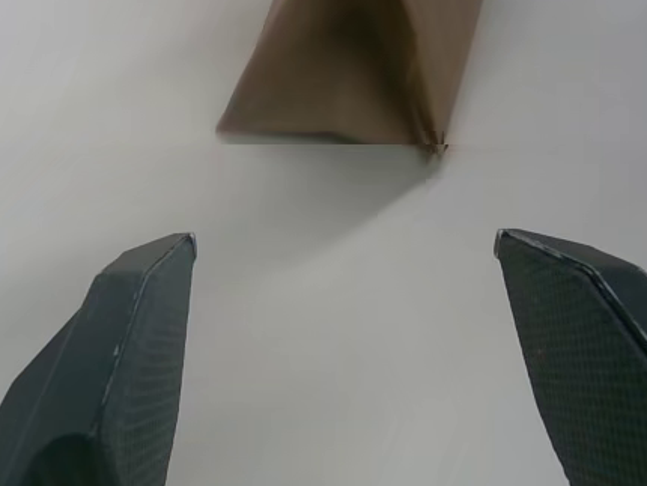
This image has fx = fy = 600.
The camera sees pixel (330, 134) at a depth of 21.6 cm.
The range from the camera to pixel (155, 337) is 7.4 cm.
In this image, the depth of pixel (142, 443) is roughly 6.7 cm.
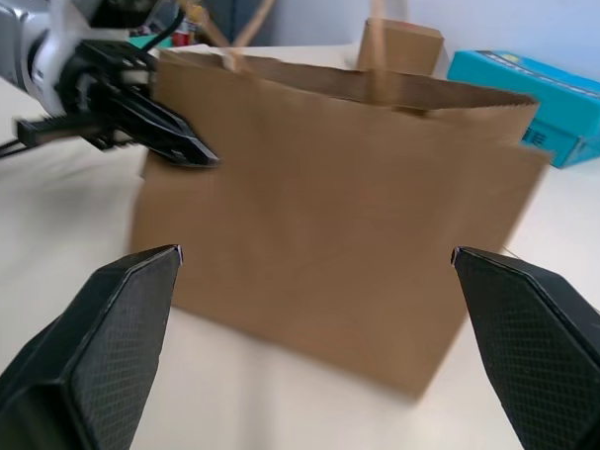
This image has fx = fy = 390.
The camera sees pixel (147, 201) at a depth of 22.3 cm.
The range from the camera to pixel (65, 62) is 21.4 cm.
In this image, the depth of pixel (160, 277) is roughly 8.6 cm.
